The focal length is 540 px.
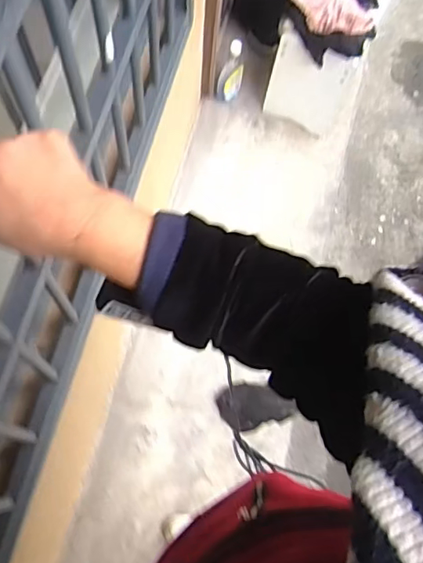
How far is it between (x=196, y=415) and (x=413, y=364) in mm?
1252

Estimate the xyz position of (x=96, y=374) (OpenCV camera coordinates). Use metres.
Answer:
(-0.316, 0.256, 1.462)

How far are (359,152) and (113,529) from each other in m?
1.523

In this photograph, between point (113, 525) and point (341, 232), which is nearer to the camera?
point (113, 525)

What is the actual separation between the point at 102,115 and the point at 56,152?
429mm

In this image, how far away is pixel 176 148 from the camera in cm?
170.3

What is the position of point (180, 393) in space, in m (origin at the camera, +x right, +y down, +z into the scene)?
(-0.086, 0.314, 1.481)

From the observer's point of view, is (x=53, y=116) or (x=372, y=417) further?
(x=53, y=116)

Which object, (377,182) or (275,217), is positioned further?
(377,182)

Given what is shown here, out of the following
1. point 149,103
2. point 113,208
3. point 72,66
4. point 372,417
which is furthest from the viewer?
point 149,103

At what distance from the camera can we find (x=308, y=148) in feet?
5.906

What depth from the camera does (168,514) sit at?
4.594 feet

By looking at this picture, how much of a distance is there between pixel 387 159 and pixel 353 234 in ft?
1.088

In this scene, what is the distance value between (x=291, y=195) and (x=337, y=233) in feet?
0.691

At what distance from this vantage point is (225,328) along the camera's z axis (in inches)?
15.57

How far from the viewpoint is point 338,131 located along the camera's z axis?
71.76 inches

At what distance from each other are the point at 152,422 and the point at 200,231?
3.797 feet

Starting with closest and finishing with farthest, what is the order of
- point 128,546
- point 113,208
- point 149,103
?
point 113,208
point 149,103
point 128,546

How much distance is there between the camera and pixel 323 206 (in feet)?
5.624

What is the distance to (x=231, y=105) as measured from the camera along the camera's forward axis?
71.48 inches

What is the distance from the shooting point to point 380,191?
1.938 meters

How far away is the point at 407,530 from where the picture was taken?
0.197 metres

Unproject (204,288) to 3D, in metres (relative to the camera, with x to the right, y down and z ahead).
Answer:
(-0.005, 0.005, 0.381)
